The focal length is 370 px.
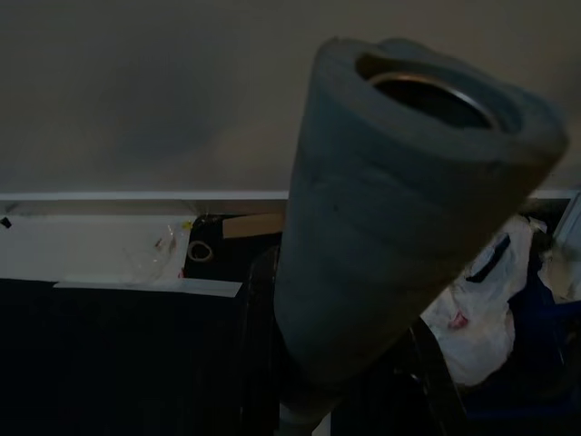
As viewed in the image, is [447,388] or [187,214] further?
[187,214]

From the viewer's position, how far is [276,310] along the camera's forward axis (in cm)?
6.5

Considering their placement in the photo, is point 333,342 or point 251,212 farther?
point 251,212

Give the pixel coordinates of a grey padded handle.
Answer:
(399, 228)

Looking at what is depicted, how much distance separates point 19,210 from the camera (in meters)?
0.733

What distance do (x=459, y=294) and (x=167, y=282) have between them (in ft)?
1.565

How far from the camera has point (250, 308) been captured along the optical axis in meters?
0.067

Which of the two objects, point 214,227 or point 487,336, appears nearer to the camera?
point 487,336

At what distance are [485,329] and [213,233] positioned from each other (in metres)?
0.457

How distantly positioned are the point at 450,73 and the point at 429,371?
51mm

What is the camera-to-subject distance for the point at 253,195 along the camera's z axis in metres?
0.627

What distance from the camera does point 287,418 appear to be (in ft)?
0.285

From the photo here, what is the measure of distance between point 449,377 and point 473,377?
1.598ft

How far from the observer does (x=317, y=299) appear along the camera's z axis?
0.055m

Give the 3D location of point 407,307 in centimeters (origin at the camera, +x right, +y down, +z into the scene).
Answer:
(1.7, 1.3, 5.5)

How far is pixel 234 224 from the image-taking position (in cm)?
67.2

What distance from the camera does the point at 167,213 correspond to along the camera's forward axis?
0.690m

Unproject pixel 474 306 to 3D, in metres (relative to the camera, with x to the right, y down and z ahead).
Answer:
(0.225, 0.110, 0.456)
